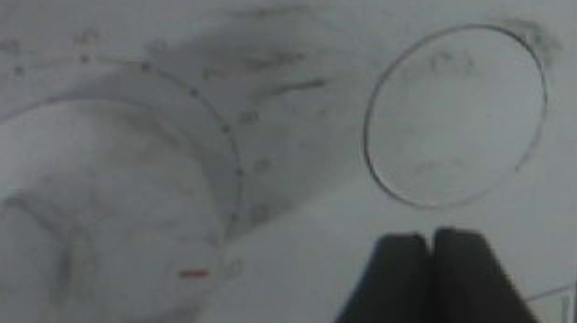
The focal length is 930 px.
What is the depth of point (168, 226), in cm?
13.0
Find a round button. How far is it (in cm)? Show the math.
Pixel: (456, 109)
Endpoints: (385, 187), (525, 47)
Size in pixels = sqrt((525 - 385)^2 + (187 - 47)^2) = 198 px
Actual size ≈ 3.5 cm
Distance from the camera = focal length * actual size / size in pixels = 930 * 3.5 / 198 = 16.4 cm
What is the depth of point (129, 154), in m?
0.127
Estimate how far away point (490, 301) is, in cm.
9.7
